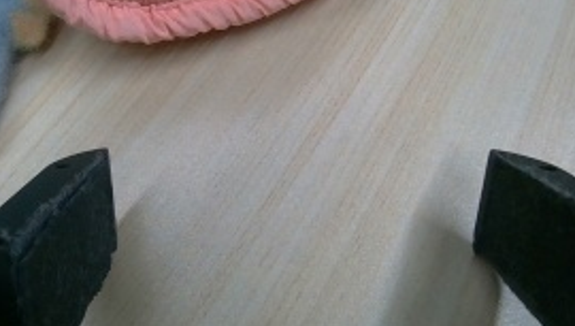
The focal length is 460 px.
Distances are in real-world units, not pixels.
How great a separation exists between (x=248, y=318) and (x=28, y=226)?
50mm

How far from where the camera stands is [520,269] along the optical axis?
0.269ft

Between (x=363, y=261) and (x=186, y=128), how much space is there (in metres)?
0.052

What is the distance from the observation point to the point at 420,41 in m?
0.131

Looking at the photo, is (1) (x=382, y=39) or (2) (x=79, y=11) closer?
(2) (x=79, y=11)

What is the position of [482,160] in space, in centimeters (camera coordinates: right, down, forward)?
(4.7, -0.1, 11.6)

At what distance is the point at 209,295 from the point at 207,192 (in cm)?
2.3

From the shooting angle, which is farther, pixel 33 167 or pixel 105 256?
pixel 33 167

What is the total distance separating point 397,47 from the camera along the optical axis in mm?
129

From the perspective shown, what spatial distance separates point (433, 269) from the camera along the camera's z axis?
0.337 ft

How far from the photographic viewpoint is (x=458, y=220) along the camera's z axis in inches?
4.26

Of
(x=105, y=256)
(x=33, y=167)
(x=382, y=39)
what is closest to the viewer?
(x=105, y=256)

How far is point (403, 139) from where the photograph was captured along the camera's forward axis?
0.117 meters

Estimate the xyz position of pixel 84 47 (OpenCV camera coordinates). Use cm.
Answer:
(-5.6, -3.2, 12.2)

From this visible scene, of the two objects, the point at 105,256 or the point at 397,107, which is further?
the point at 397,107

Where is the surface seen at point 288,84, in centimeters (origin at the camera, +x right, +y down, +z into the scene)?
(0.0, -2.1, 12.1)

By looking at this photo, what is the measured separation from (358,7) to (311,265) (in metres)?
0.077

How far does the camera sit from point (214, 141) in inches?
4.43

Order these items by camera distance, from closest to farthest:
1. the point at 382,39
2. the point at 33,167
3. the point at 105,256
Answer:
the point at 105,256 → the point at 33,167 → the point at 382,39

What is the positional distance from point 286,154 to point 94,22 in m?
0.056

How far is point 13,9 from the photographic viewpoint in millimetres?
117

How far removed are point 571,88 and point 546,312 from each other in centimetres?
7.5

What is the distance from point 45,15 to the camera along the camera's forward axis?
11.9 cm
